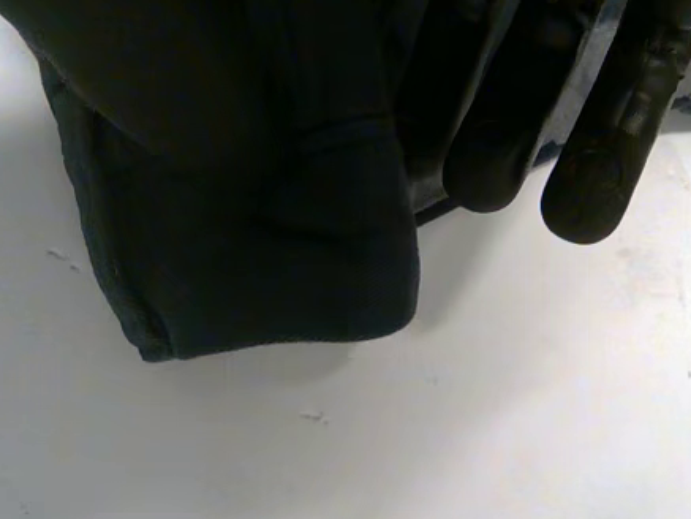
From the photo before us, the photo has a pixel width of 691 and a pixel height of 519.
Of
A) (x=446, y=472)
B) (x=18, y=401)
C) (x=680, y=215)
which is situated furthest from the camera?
(x=680, y=215)

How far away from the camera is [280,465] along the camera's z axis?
0.468 feet

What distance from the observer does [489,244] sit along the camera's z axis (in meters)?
0.18

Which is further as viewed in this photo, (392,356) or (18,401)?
(392,356)

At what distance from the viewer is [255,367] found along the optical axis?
14.6 cm

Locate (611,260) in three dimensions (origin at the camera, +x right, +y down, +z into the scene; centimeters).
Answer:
(8.5, 0.0, 19.5)

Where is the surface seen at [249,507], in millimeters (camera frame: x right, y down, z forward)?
(-20, 53, 139)

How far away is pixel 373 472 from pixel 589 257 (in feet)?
0.31

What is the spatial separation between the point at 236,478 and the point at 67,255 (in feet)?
0.20

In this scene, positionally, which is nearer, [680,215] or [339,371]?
[339,371]

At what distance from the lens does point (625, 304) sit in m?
0.19

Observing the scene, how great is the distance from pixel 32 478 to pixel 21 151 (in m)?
0.07

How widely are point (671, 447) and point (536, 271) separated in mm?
69

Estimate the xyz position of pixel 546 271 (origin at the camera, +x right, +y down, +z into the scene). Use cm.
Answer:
(6.0, 0.4, 18.3)

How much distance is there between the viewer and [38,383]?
13.0cm

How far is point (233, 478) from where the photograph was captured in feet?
0.46

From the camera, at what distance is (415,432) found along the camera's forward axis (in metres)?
0.16

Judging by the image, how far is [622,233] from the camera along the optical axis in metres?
0.20

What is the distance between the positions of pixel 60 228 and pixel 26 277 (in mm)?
12

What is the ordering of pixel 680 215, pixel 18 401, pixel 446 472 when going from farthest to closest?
1. pixel 680 215
2. pixel 446 472
3. pixel 18 401

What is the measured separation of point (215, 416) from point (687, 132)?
200mm

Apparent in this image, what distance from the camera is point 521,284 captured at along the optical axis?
7.03 inches

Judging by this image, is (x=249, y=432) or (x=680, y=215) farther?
(x=680, y=215)
